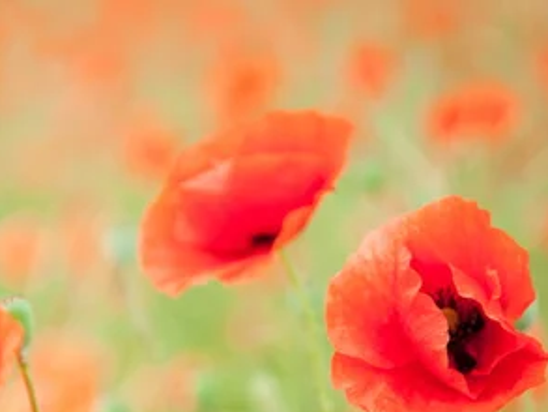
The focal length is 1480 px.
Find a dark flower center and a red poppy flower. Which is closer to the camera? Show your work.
Dark flower center: pixel (461, 328), depth ≈ 47.5 cm
Red poppy flower: pixel (434, 319), depth ≈ 42.9 cm
Compare the depths: 42.9 < 47.5
Closer: red poppy flower
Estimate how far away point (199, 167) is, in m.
0.514
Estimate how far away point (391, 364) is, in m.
0.437
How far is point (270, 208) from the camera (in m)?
0.510
